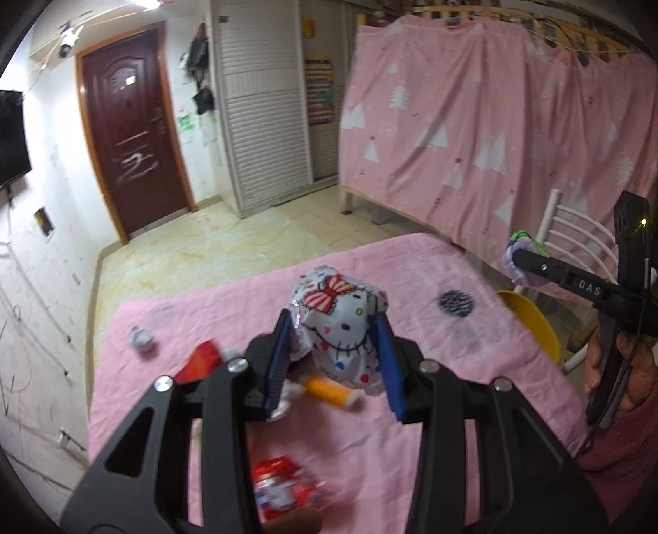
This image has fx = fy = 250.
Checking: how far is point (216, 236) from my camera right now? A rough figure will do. 6 ft
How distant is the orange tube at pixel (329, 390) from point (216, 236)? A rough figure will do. 6 ft
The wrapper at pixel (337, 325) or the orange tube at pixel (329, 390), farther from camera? The orange tube
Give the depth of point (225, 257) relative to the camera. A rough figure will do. 6 ft
